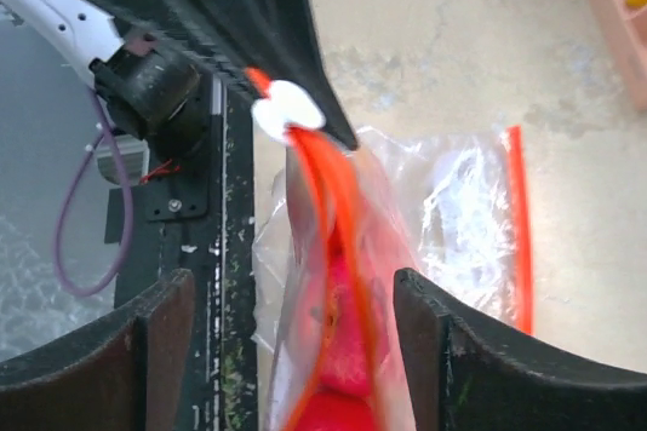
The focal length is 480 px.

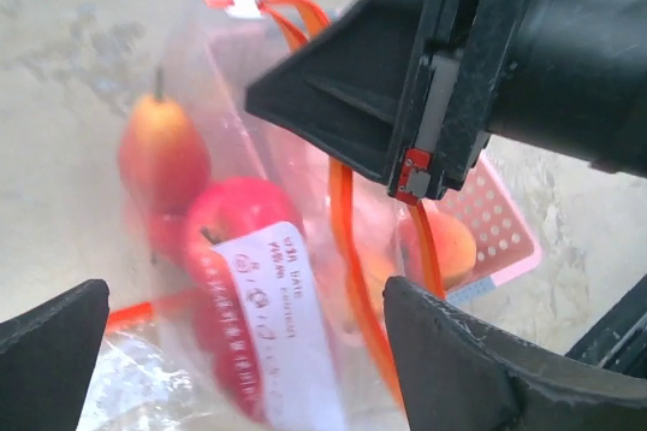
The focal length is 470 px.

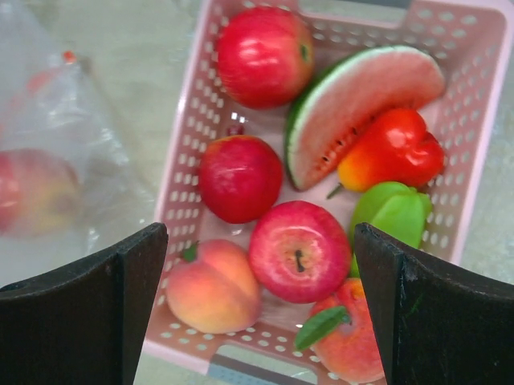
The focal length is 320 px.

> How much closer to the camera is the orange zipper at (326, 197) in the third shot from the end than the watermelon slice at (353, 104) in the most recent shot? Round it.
5 inches
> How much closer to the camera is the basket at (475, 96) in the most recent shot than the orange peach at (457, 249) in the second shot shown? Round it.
7 inches
